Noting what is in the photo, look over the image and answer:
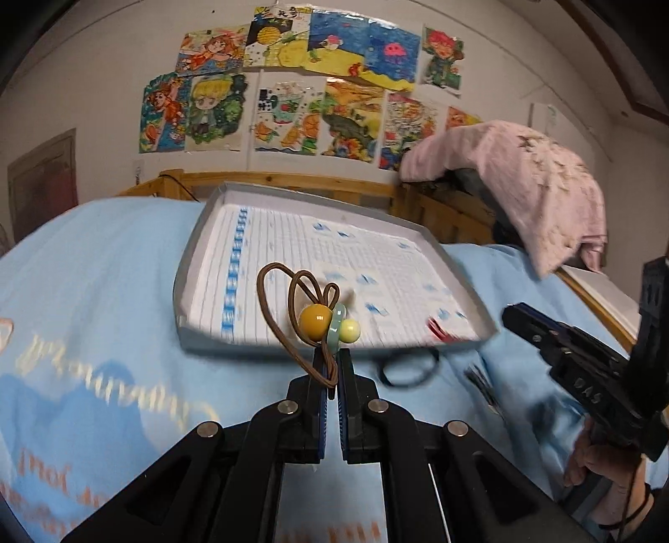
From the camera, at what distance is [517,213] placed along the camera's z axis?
1.479 ft

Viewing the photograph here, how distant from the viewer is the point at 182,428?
5.27 inches

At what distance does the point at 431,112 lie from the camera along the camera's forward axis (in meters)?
0.908

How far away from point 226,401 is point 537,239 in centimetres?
57.0

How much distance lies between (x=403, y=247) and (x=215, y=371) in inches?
13.10

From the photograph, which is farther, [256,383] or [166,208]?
[166,208]

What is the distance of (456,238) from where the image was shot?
809mm

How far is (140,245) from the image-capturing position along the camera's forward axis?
0.705 feet

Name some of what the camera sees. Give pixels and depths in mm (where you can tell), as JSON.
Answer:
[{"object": "hair tie", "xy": [408, 370]}, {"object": "bedspread", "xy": [92, 267]}, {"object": "tray", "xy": [188, 267], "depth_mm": 204}]

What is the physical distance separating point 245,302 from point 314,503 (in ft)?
0.583

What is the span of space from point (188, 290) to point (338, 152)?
0.990m

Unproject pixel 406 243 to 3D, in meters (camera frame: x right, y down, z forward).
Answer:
(0.127, -0.081, 0.420)

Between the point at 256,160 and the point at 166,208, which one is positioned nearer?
the point at 166,208

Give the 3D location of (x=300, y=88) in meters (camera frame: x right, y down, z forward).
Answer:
(-0.126, -0.822, 0.796)

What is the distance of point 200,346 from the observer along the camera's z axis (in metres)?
0.166

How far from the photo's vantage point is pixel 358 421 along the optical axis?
71 mm

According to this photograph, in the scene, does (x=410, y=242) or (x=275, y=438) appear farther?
(x=410, y=242)

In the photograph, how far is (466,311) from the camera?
0.331 meters
